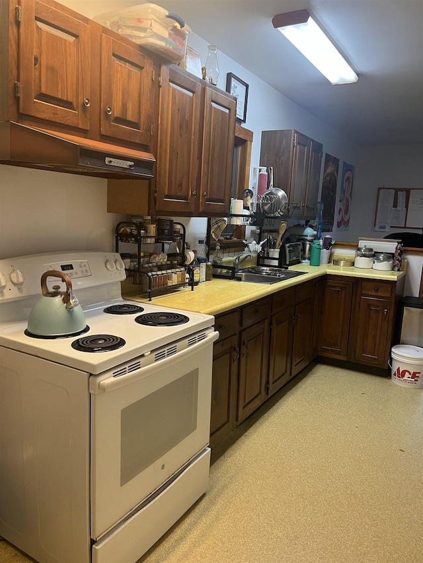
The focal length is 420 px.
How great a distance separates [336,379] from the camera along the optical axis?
367 centimetres

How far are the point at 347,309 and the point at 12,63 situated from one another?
319 cm

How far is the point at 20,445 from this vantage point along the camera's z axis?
62.6 inches

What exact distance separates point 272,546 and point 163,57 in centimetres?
227

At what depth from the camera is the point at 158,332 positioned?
1.73 m

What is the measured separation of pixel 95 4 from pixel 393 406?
3197 millimetres

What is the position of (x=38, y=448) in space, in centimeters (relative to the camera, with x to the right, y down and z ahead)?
(-63, 60, 153)

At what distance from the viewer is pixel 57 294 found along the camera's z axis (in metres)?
1.61

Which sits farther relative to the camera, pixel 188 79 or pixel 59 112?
pixel 188 79

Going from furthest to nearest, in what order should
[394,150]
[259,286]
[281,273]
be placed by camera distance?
1. [394,150]
2. [281,273]
3. [259,286]

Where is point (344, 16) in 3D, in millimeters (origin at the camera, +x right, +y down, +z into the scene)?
(811, -1618, 2576)

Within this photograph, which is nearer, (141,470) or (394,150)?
(141,470)

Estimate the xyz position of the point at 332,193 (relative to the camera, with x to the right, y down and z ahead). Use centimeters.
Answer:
(167, -122, 585)

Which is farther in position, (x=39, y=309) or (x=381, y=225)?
(x=381, y=225)

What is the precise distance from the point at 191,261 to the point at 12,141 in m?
1.41

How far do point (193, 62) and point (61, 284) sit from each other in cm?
147

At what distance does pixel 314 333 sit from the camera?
382 centimetres

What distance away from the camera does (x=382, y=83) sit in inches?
150

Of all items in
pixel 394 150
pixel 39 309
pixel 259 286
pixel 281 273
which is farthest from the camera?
pixel 394 150

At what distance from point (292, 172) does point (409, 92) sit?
57.0 inches

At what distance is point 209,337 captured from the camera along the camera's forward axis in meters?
1.94

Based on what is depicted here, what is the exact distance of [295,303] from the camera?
3.25 meters

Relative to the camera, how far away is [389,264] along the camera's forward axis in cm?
389
